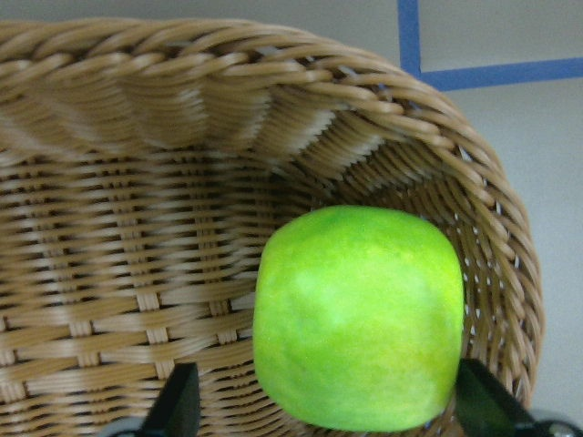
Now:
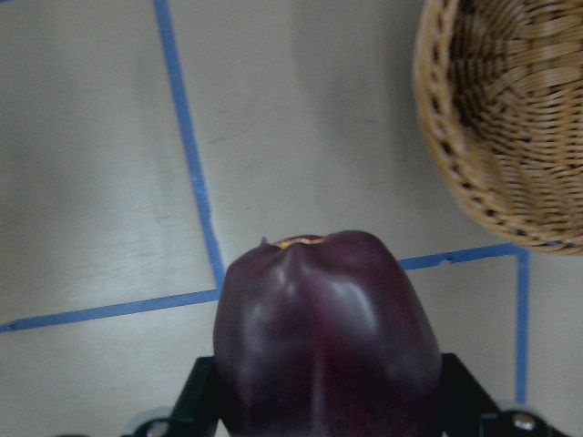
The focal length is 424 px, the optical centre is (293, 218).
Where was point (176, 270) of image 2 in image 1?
out of view
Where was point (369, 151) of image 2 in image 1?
out of view
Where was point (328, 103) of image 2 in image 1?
out of view
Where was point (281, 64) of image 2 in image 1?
out of view
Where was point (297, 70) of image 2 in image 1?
out of view
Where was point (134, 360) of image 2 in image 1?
out of view
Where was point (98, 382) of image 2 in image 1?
out of view
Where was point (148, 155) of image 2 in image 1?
out of view
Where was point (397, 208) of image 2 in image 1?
out of view
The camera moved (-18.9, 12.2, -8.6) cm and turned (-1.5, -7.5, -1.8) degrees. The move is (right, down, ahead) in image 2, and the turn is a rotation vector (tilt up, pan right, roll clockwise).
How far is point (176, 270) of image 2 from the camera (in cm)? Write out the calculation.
Same point in image 1: out of view, so can't triangulate
Estimated depth ≈ 31.9 cm
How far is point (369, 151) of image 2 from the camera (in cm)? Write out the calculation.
Same point in image 1: out of view, so can't triangulate
Estimated depth ≈ 29.6 cm
